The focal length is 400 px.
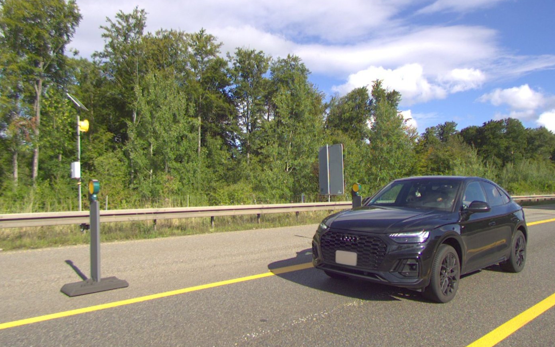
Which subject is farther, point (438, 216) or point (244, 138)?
point (244, 138)

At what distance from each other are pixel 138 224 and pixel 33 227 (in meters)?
2.76

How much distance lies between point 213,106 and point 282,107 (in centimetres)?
3463

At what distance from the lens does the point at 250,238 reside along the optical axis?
34.1 feet

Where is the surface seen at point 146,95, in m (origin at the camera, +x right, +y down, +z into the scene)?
(-7.66, -4.40, 22.90)

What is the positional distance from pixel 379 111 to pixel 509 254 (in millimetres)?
34537

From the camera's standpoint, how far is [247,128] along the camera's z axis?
226ft

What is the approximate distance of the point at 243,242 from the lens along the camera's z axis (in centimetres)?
972

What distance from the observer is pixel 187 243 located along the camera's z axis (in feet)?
31.0

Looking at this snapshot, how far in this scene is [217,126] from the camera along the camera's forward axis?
245 ft

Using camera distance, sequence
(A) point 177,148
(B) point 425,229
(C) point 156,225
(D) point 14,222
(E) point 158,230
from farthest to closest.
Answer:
(A) point 177,148 → (C) point 156,225 → (E) point 158,230 → (D) point 14,222 → (B) point 425,229

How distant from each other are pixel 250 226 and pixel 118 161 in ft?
45.4

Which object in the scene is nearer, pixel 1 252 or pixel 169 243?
pixel 1 252

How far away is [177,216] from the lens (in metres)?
11.6

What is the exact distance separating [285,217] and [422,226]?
10188 mm

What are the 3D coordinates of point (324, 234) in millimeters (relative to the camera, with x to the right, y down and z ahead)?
(676, 853, 5791)

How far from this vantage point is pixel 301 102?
30966 millimetres

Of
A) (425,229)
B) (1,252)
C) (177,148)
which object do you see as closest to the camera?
(425,229)

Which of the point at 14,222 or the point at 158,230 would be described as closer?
the point at 14,222

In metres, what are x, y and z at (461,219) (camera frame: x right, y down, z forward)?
(2.48, 0.60, 5.53)

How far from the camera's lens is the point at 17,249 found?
26.8 ft

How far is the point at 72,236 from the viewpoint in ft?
31.1

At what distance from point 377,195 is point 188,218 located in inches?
304
